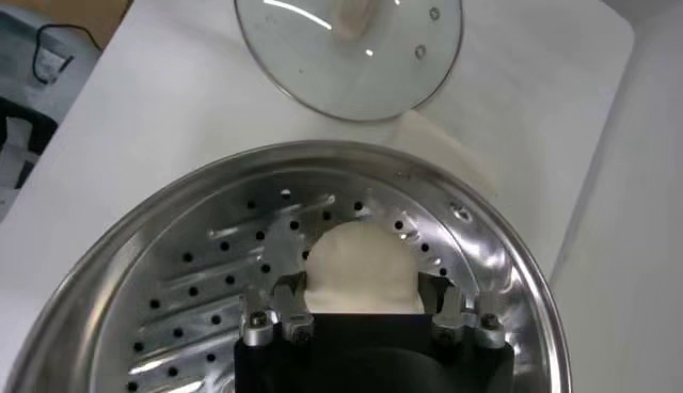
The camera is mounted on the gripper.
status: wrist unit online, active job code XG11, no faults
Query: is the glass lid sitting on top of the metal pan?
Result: No, the lid is lying on the table beside the pan.
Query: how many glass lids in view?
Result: Just one.
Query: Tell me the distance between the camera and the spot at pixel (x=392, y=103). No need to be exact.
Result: ~17 inches
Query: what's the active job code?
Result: XG11
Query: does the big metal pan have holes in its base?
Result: Yes, its base is dotted with small holes.
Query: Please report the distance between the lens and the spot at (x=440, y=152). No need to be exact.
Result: ~17 inches
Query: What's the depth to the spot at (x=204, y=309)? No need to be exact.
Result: ~9 inches
